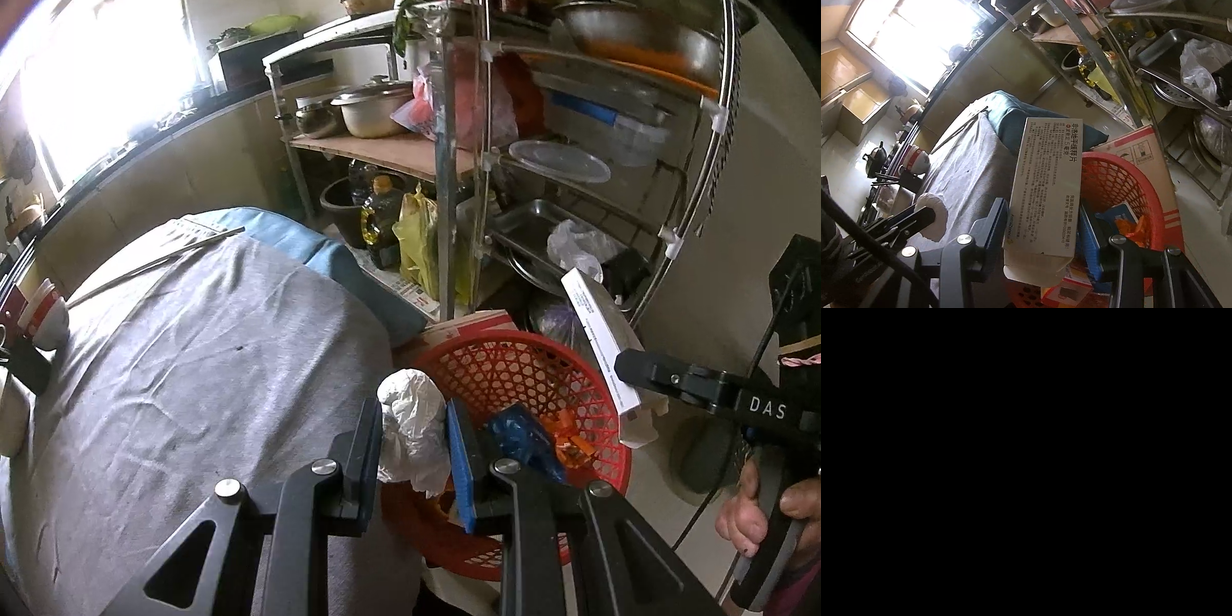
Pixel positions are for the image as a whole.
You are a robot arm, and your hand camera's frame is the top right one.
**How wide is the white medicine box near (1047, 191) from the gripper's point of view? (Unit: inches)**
Around 1.7 in

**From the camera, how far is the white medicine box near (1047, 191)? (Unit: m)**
Around 0.120 m

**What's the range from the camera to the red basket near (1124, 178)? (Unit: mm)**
Around 237 mm

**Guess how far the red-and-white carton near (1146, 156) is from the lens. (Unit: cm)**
Around 33.9 cm

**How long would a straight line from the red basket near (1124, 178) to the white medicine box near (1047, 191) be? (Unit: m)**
Around 0.160 m

